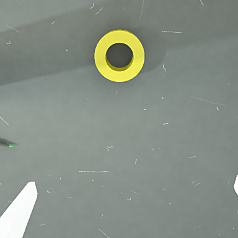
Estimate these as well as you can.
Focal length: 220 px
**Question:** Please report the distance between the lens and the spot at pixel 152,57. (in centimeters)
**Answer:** 26.9 centimeters

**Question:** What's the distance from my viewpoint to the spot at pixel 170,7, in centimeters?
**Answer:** 24.5 centimeters

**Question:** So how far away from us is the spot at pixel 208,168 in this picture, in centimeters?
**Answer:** 34.0 centimeters

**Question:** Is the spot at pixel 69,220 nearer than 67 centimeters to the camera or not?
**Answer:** yes

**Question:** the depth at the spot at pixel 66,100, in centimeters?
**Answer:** 29.3 centimeters

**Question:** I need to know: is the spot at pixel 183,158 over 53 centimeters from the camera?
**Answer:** no

